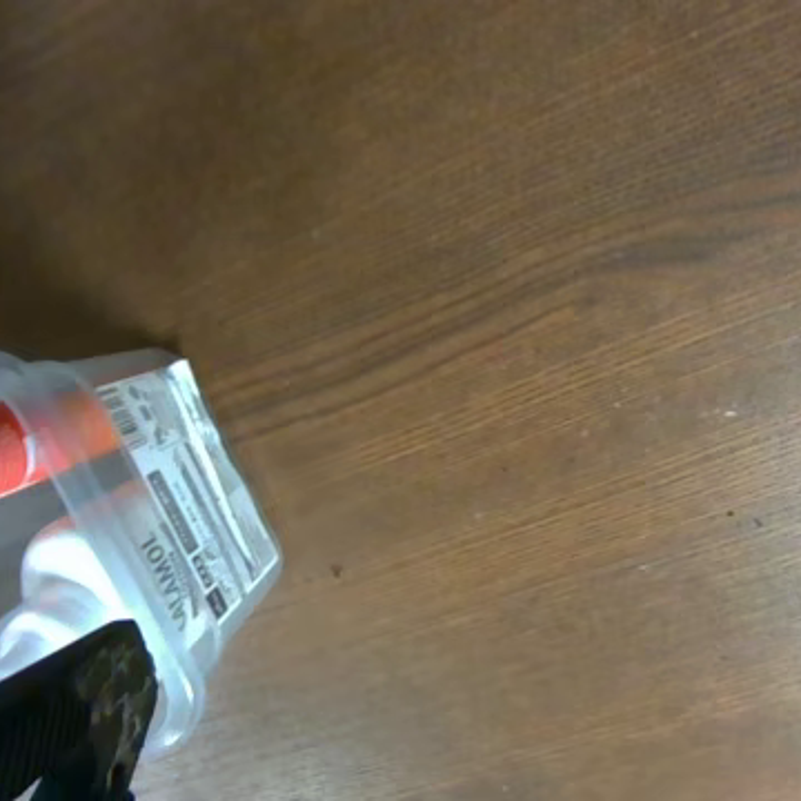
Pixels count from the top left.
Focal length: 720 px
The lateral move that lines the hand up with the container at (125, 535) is 4.5 in to the left.
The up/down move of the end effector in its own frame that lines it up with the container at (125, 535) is 2.3 in down.
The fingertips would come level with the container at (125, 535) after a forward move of 4.4 in.
